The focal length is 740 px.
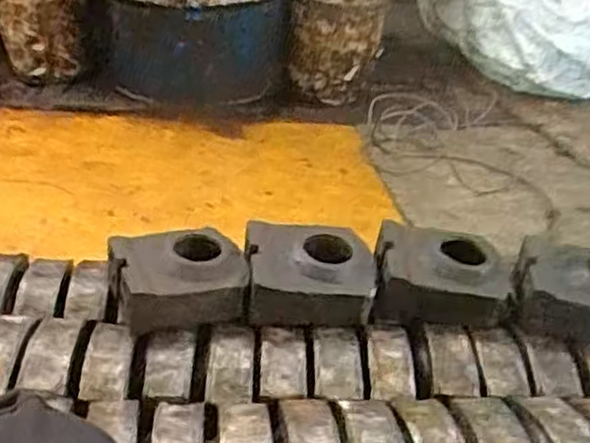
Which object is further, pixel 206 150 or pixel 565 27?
pixel 565 27

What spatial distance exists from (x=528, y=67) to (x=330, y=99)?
739 millimetres

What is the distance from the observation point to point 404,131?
2.211 metres

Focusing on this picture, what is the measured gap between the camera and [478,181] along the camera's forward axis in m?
2.029

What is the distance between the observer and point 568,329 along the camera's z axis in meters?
1.093

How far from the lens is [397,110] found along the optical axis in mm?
2201

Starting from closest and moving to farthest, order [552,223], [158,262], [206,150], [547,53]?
[158,262] → [552,223] → [206,150] → [547,53]

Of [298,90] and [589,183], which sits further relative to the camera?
[298,90]

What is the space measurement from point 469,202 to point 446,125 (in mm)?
349

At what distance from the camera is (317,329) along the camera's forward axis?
1081mm

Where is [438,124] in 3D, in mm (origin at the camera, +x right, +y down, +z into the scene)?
(412, -279, 2167)

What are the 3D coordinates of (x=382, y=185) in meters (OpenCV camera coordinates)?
(0.224, -0.092, 1.924)

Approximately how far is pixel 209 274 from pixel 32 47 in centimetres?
170.3

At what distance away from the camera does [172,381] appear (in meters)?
0.988

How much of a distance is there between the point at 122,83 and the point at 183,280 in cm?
147.6

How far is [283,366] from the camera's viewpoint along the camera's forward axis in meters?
1.013

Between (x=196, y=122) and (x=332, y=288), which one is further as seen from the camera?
(x=196, y=122)

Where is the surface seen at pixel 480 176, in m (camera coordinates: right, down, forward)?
(0.494, -0.120, 2.018)

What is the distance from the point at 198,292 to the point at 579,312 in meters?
0.544

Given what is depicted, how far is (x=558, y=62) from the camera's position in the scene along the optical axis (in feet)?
8.512

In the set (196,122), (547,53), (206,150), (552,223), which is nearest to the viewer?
(552,223)

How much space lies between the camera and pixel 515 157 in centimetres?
218.3

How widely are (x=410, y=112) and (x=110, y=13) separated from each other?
93.4cm
